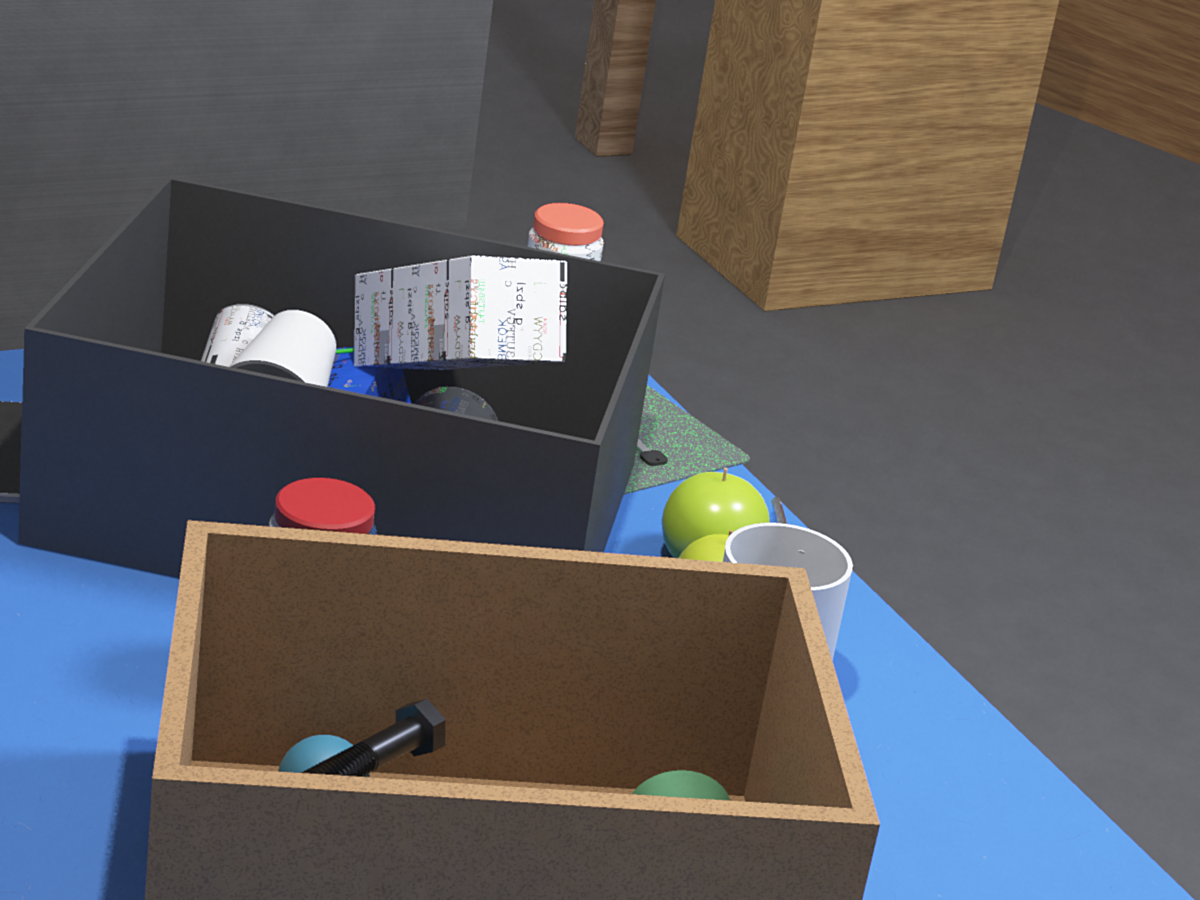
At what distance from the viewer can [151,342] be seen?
194.6 cm

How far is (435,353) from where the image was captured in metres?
1.721

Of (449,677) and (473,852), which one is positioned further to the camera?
(449,677)

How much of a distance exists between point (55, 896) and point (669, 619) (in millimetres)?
402

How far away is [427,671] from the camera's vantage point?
4.962 ft

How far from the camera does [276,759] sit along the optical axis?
1535 millimetres

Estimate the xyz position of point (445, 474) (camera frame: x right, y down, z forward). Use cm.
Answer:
(-10.5, 1.7, 164.5)

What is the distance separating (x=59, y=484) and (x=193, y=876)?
1.660 ft

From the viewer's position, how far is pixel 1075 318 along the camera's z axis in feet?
13.457

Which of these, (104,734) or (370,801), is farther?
(104,734)

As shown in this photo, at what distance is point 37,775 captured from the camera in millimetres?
1500

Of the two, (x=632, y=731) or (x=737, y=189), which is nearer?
(x=632, y=731)

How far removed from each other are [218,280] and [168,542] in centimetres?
30.9

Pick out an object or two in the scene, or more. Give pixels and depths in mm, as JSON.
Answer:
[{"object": "box", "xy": [461, 314], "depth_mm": 1684}, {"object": "key", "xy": [651, 455], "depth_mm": 1971}]

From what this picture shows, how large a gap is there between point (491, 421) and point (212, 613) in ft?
0.813

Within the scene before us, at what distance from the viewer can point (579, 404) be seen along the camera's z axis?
1937 millimetres

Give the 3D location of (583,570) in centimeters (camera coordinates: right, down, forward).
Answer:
(-1.0, 7.4, 148.6)

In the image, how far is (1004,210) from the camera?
4.081 m
